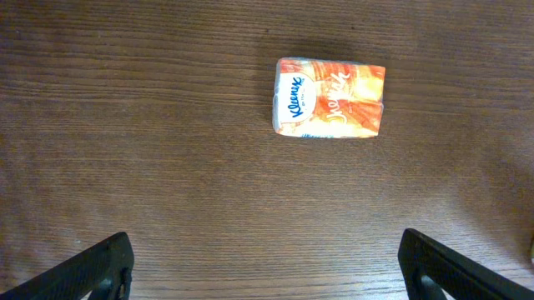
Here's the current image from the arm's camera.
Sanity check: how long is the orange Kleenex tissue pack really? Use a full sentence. The longest visible dimension of the orange Kleenex tissue pack is 0.077m.
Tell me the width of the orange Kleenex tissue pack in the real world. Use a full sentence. Measured across, the orange Kleenex tissue pack comes to 0.052m.
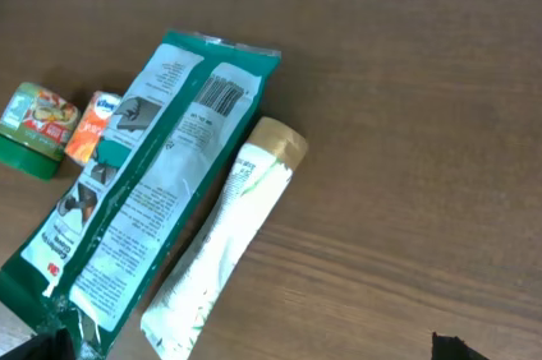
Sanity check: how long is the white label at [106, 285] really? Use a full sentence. The longest visible dimension of the white label at [106, 285] is 0.238m.
